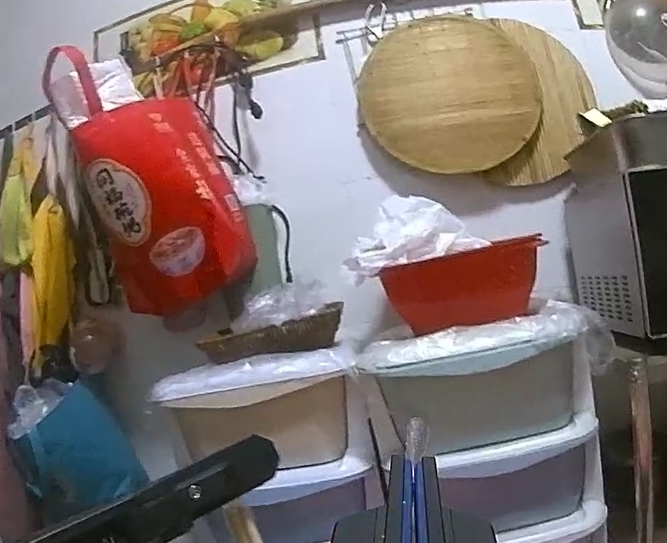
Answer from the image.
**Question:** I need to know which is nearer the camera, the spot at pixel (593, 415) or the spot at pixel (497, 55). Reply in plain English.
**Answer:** The spot at pixel (593, 415), I think.

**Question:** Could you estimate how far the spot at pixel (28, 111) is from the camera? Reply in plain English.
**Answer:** Depth: 49.7 inches.

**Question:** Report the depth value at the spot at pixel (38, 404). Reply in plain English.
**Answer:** The spot at pixel (38, 404) sits about 36.9 inches away.

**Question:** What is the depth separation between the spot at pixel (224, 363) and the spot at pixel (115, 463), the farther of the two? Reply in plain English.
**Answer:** Around 8.3 inches deeper.

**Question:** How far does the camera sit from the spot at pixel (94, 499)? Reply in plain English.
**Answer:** The depth is 39.0 inches.

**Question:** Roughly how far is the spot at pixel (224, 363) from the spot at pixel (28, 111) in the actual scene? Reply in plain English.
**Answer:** About 40.3 inches.

